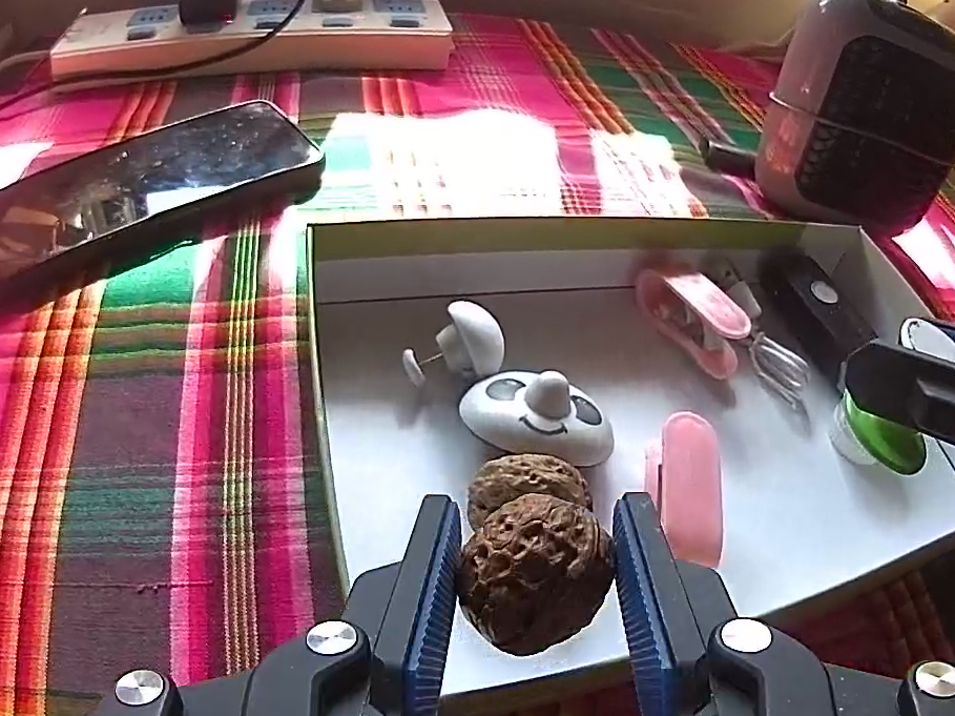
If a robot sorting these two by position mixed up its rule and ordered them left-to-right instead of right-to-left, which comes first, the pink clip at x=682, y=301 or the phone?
the phone
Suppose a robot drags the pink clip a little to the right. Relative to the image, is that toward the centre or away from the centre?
away from the centre
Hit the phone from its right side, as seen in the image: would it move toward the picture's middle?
no
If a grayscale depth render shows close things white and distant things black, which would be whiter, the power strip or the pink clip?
the pink clip
